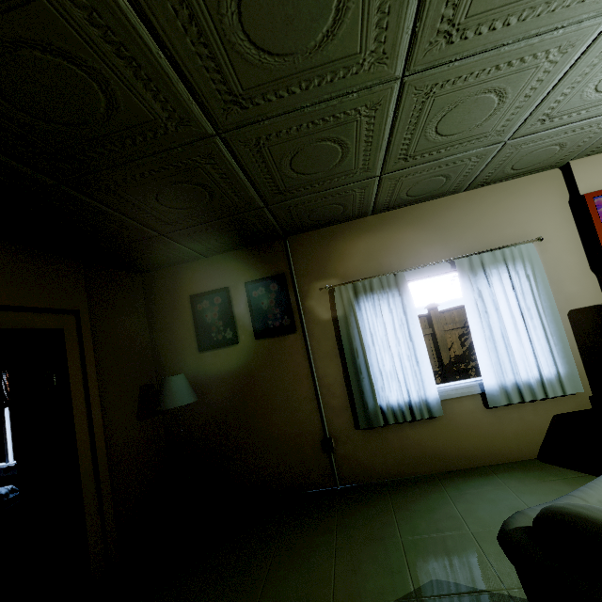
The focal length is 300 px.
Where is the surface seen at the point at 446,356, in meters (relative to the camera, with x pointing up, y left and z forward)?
(-1.41, -3.66, 7.58)

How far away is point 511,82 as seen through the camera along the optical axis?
1.73 metres

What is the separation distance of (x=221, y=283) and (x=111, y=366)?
55.5 inches

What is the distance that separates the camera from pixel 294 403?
3350 millimetres

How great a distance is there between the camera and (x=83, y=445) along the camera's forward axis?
2484 millimetres

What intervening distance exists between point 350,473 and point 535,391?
2.03 meters

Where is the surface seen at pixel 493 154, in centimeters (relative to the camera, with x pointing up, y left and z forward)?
(125, -164, 256)

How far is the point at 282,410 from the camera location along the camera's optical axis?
11.0 ft

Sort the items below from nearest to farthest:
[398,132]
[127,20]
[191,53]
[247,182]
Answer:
[127,20], [191,53], [398,132], [247,182]

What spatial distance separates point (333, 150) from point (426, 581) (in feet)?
9.21

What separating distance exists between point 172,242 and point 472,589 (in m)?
3.43

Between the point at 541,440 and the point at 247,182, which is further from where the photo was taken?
the point at 541,440

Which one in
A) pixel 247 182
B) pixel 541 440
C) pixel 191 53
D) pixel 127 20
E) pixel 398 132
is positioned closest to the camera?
pixel 127 20

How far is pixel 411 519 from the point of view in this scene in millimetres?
2453

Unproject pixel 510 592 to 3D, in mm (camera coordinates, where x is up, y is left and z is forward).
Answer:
(-1632, -1173, 1688)

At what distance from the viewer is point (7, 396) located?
3793 millimetres

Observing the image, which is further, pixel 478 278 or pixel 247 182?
pixel 478 278

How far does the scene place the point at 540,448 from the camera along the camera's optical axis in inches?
116

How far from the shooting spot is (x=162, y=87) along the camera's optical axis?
131 centimetres

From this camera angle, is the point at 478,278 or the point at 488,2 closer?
the point at 488,2

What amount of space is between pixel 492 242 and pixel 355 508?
2.99 m

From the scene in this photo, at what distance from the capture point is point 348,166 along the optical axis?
2.26 metres

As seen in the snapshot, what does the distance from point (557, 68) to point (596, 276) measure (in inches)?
89.9
